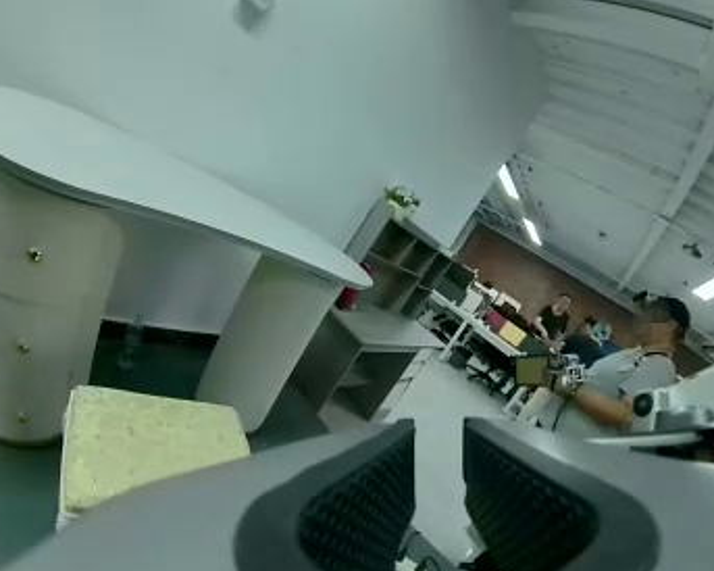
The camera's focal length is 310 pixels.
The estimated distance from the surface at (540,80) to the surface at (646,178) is 4.5 feet.
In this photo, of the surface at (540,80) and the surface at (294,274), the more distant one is the surface at (540,80).
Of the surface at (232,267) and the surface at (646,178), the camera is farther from the surface at (646,178).
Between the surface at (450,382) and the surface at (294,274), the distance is 10.9 feet.
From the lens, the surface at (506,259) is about 16.4 feet away.
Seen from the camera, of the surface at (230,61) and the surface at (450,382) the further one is the surface at (450,382).
